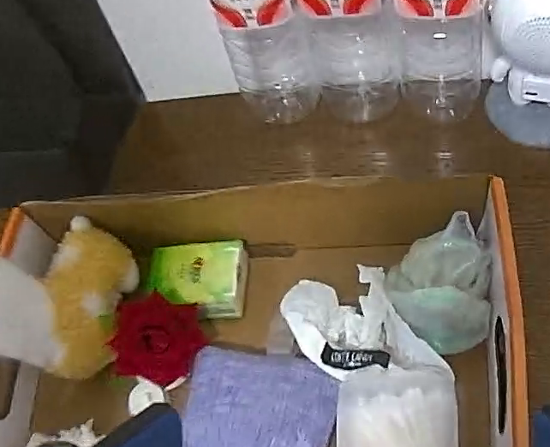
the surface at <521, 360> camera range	28.3 cm
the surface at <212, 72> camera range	53.5 cm
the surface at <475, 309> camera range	33.3 cm
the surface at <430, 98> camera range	46.0 cm
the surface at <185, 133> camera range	53.0 cm
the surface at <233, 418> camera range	33.8 cm
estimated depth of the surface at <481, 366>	35.3 cm
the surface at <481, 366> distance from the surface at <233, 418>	14.7 cm
